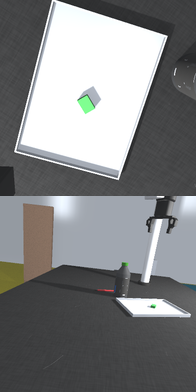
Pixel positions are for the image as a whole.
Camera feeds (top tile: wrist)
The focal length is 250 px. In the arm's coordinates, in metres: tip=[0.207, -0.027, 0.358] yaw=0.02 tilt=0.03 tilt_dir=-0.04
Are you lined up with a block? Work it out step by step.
Block: pixel (86, 104)
Going straight down, the gripper lands at: (101, 84)
Gap right in the picture: about -0.023 m
Gap up in the picture: about -0.030 m
Picture right, in the arm's axes = (cos(yaw), sin(yaw)) = (cos(0.02), sin(0.02)) = (1.000, 0.020)
Picture up, in the arm's axes = (-sin(yaw), cos(yaw)) = (-0.020, 1.000)
Move = gap right * picture right + gap up * picture up = -0.023 * (1.000, 0.020) + (-0.030) * (-0.020, 1.000) = (-0.022, -0.030) m
Target = tip + move = (0.207, -0.027) + (-0.022, -0.030) = (0.185, -0.057) m
Distance to move = sqrt((-0.022)^2 + (-0.030)^2) = 0.037 m
Lined up (within 0.02 m)? 0.037 >= 0.02, so no
